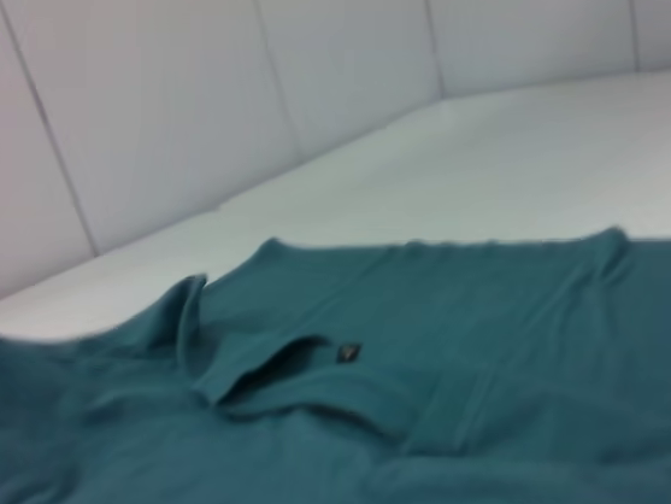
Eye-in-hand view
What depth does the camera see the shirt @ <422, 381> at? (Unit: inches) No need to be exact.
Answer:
18 inches
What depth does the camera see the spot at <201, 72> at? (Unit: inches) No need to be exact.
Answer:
43 inches
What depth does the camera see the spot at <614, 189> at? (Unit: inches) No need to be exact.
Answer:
27 inches
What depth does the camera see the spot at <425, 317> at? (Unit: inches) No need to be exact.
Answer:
21 inches
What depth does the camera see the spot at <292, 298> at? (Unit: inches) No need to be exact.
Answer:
25 inches
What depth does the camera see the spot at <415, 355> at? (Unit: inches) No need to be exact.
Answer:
19 inches
